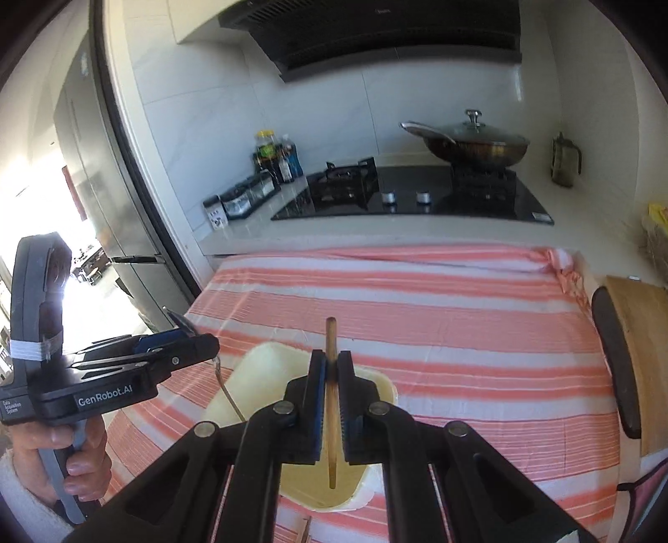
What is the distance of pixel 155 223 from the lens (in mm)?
642

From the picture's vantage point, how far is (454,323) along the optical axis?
36.5 cm

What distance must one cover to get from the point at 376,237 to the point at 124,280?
1545 millimetres

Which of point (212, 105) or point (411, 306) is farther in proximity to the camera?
point (212, 105)

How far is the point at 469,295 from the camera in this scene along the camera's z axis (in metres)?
0.400

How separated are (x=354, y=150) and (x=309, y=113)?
25.1 centimetres

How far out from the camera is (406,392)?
306 mm

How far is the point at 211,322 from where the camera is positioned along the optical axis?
0.509 m

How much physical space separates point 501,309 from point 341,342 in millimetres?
274

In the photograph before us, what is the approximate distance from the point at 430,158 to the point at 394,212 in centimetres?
48.1

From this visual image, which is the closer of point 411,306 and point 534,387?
point 534,387

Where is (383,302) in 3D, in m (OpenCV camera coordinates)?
(0.095, 0.024, 0.439)

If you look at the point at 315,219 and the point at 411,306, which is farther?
the point at 315,219

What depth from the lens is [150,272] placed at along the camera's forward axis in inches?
36.44

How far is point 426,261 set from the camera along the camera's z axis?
0.470m

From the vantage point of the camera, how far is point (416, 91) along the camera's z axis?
0.694 meters

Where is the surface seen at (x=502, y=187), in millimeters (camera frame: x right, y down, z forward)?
(459, -270, 530)

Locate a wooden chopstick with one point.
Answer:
(331, 334)
